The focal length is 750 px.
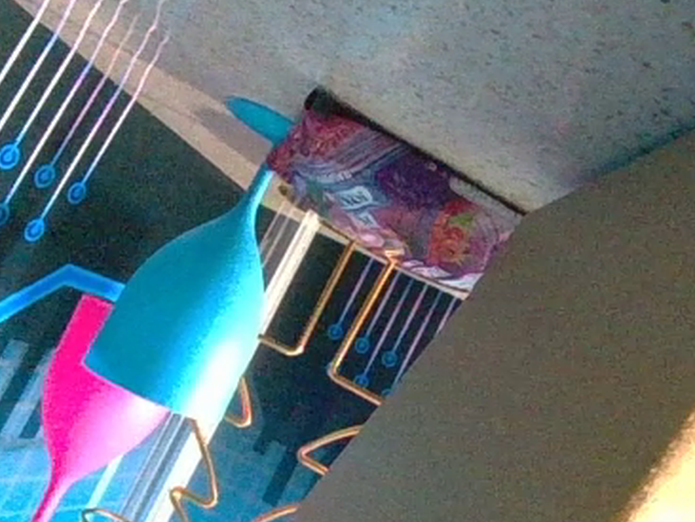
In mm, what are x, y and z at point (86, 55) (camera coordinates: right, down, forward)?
(-174, -137, 538)

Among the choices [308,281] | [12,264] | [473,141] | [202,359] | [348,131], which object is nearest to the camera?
[473,141]

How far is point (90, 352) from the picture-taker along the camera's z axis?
418 mm

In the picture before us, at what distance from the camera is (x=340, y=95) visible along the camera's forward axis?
32.6 cm

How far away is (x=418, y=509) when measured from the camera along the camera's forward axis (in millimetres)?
147

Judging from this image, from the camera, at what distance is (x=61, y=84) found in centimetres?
54.7

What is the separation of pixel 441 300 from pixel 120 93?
411mm

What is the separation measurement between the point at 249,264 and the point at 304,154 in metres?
0.103

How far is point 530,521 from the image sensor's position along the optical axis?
4.35 inches

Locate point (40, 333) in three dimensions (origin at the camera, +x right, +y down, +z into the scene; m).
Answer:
(-0.247, 0.060, 0.633)

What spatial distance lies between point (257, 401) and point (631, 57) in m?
0.756

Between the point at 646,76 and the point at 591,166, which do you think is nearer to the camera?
the point at 646,76

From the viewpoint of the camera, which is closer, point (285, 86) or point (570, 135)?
point (570, 135)

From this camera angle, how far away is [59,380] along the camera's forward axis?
48.0cm

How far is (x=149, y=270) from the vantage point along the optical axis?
42.6 centimetres

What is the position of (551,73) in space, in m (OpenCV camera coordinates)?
(0.057, -0.052, 0.206)

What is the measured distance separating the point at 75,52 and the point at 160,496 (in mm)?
513

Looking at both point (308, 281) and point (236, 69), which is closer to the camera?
point (236, 69)

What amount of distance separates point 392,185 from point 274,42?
0.077 m

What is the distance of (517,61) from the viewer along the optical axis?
0.211 meters

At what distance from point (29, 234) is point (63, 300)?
0.268ft

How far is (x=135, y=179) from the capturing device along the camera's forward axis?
2.146 ft

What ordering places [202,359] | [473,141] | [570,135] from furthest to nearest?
[202,359] → [473,141] → [570,135]
